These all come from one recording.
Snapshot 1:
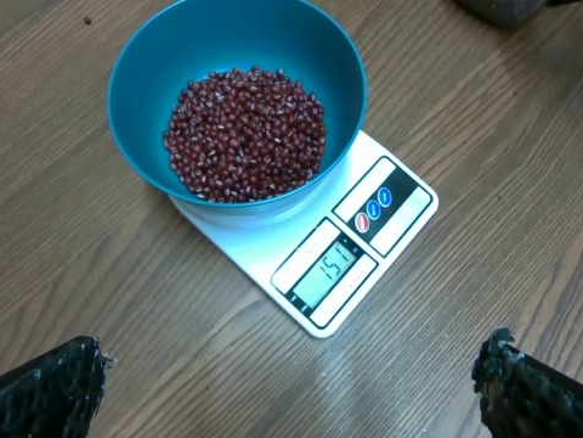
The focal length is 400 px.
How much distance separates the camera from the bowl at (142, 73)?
279 mm

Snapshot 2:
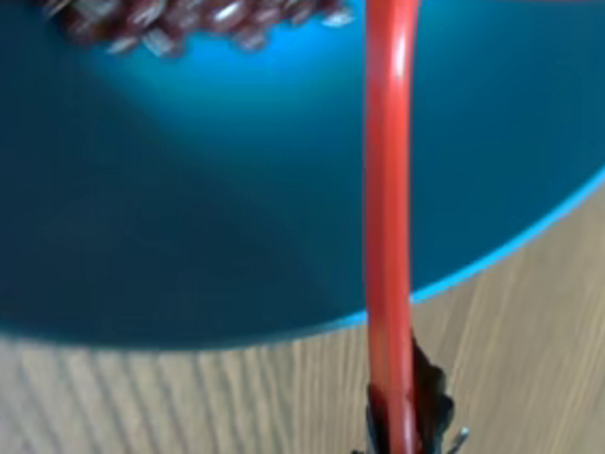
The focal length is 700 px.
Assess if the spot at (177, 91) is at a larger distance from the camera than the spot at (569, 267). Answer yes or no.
No

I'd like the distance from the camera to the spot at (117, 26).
129 mm

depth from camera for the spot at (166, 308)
99 mm

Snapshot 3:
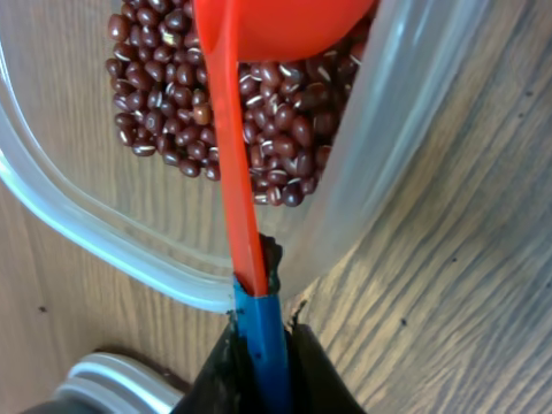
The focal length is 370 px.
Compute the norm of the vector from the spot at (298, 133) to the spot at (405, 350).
115 mm

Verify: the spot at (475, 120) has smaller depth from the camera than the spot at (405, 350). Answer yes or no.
Yes

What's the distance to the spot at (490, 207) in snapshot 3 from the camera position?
122 mm

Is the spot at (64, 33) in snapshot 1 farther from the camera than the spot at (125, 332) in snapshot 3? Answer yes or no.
Yes

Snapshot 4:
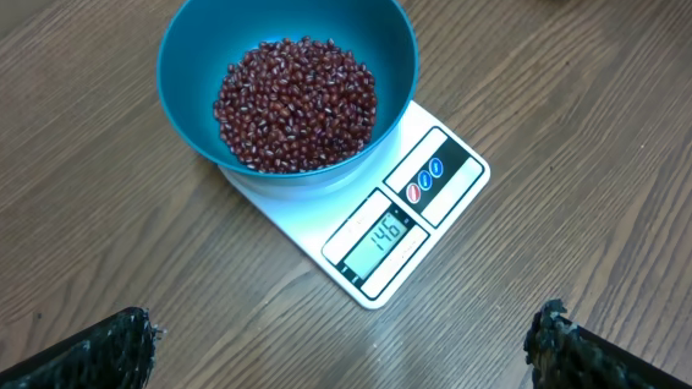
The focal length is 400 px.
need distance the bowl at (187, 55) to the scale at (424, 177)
197 mm

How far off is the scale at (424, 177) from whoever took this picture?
315 mm

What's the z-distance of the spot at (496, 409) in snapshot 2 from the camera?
396 mm

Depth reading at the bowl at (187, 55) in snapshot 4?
276 mm

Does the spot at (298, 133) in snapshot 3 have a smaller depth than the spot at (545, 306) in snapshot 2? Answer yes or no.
Yes

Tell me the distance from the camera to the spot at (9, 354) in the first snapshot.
302 mm

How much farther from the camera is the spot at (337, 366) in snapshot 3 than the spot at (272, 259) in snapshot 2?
72 mm

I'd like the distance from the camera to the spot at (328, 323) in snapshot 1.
288 mm

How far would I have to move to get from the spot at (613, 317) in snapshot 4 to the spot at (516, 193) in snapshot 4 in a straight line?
117 mm

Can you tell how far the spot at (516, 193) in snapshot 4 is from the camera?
331 mm

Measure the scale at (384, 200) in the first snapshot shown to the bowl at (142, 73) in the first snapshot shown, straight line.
203 mm

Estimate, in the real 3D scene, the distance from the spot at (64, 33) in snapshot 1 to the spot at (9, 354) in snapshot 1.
310 mm

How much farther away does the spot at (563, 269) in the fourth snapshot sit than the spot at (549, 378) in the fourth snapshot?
223 mm

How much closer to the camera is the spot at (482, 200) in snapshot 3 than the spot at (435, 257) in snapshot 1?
197 mm

